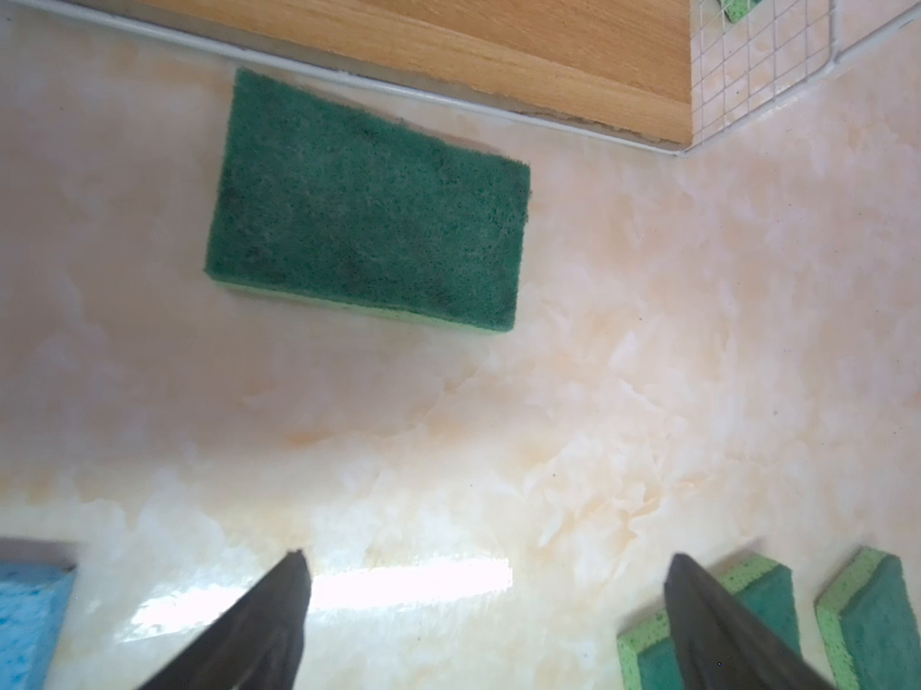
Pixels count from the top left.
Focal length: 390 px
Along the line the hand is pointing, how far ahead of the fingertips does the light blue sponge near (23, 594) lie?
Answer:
13 mm
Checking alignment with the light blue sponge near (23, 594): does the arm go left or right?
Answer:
left
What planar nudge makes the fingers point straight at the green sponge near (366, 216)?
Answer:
45 mm left / 63 mm up
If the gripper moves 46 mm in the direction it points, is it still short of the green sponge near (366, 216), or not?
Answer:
yep
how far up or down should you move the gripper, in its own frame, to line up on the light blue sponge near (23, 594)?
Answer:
28 mm down
